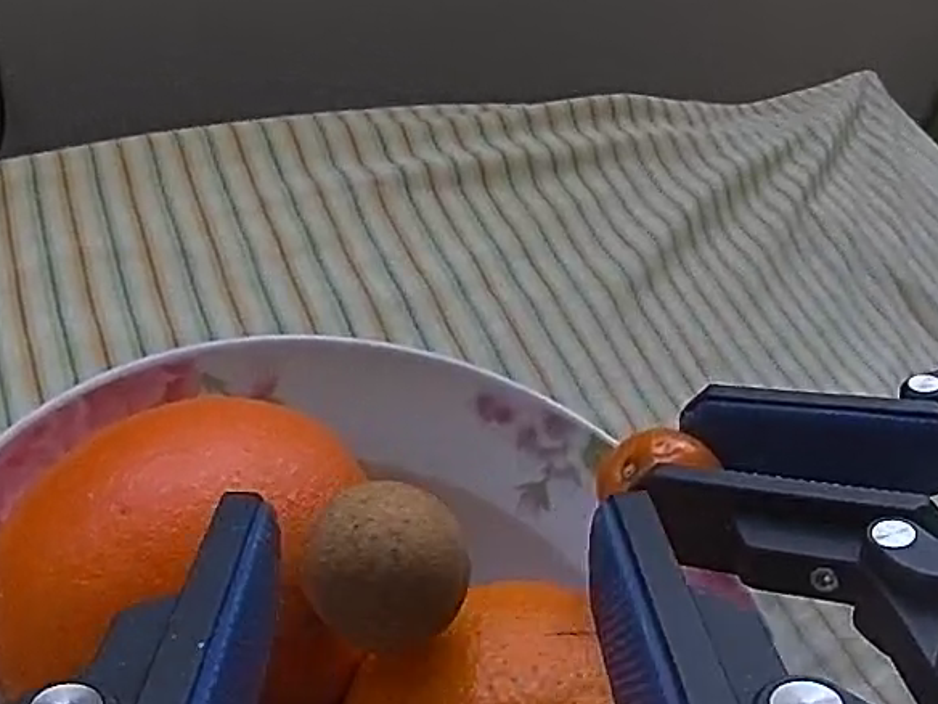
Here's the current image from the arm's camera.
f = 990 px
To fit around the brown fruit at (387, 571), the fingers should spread 21 millimeters.
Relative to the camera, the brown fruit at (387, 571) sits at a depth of 114 millimeters.
